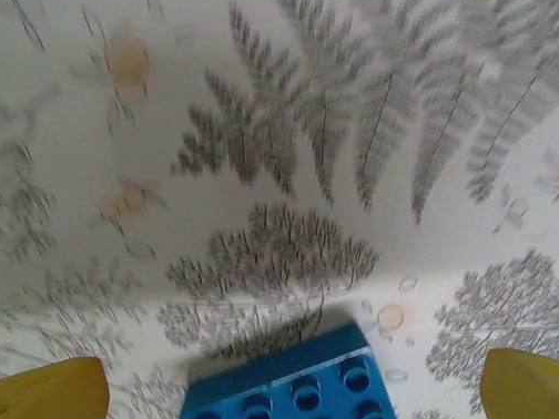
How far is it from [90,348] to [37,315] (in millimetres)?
21

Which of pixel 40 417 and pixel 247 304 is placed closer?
pixel 40 417

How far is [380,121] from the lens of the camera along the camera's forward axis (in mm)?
140

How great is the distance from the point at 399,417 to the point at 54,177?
5.72 inches

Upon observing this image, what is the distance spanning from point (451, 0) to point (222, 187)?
0.309 ft

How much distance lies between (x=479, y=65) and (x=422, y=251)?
64 mm

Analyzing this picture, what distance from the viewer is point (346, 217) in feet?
0.473

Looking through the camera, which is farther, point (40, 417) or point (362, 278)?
point (362, 278)

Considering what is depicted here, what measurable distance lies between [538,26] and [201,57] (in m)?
0.109

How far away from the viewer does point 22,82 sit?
0.134 meters

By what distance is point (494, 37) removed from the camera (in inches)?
5.44

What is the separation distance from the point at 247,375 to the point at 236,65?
100mm

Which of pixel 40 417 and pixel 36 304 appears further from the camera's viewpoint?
pixel 36 304

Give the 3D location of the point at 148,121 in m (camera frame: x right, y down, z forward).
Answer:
(-0.041, -0.028, 0.137)

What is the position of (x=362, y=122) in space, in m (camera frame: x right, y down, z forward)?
(0.027, -0.028, 0.140)

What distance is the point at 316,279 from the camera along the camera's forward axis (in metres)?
0.147

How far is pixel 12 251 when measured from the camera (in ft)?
0.462

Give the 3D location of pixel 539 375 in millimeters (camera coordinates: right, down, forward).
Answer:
(46, 29, 75)

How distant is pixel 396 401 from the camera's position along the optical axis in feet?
0.507

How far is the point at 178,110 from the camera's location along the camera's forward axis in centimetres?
13.7

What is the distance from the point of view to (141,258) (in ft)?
0.470
